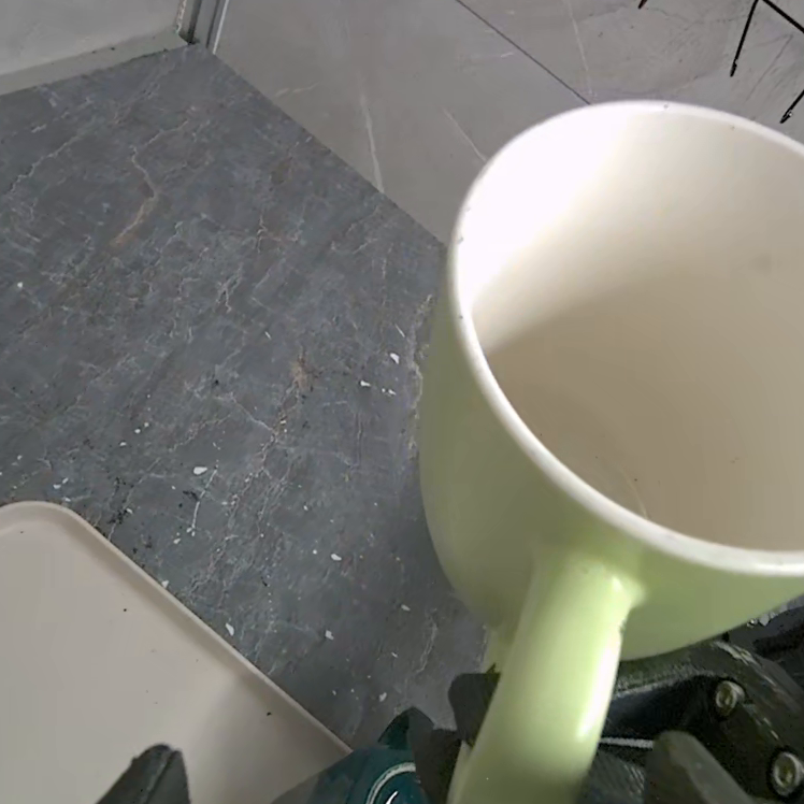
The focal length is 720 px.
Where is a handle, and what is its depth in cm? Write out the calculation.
Pixel: (523, 767)
Edges: (496, 690), (601, 730)
Apparent size = sqrt((601 - 496)**2 + (730 - 690)**2) = 112 px
Physical size ~ 1.4 cm
Distance from the camera = focal length * physical size / apparent size = 720 * 1.4 / 112 = 9.0 cm
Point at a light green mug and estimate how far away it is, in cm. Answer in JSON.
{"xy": [668, 207], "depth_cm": 14.1}
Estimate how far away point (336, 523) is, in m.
0.50
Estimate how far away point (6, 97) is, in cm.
60.6
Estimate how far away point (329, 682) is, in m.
0.43
